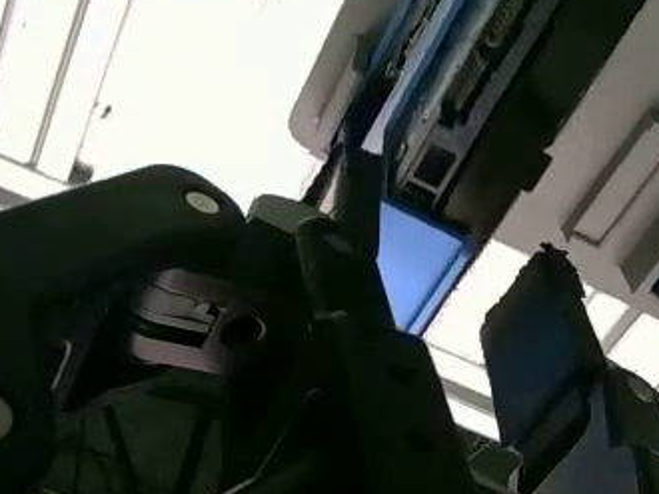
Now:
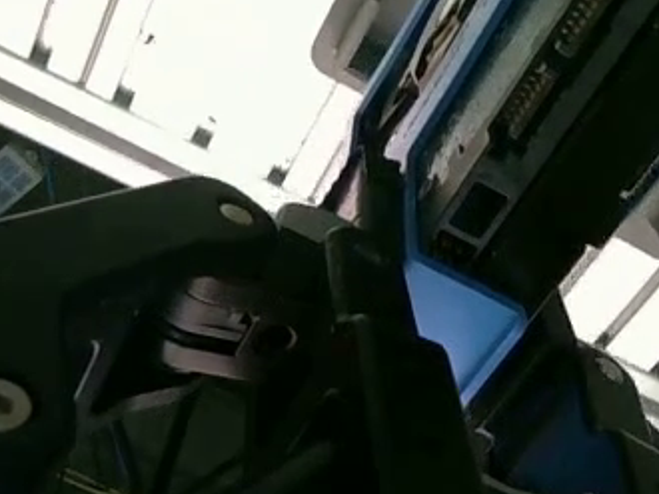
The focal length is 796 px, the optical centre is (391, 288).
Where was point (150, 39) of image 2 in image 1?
[108, 111]
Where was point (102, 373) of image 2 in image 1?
on the gripper
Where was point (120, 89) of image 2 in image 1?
[77, 166]
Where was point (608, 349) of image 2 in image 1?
hidden
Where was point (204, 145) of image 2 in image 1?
hidden
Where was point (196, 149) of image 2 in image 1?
hidden
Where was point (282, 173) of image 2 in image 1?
hidden
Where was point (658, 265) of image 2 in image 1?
out of view
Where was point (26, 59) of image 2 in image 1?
out of view
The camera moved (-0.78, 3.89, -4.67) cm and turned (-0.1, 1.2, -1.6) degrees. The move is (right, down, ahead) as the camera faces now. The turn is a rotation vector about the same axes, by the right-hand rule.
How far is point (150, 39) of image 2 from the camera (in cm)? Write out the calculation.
Match in image 1: (108, 111)
Lens distortion: small
Corrected for the turn = (108, 111) rotated by (0.1, -1.2, 1.6) degrees = (94, 100)
Parallax in y = 100 − 39 = 61 px
Pixels from centre = 100 − 288 = -188 px
Depth = (focal length × move down − pixels from centre × move ahead) ÷ parallax = (796 × 3.89 − (-188) × (-4.67)) ÷ 61 = (3096.44 − 877.96) ÷ 61 = 2218.48 ÷ 61 = 36.4 cm
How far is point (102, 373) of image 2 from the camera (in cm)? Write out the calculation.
Match in image 1: it moves with the camera, so can't triangulate
Depth ≈ 9.6 cm
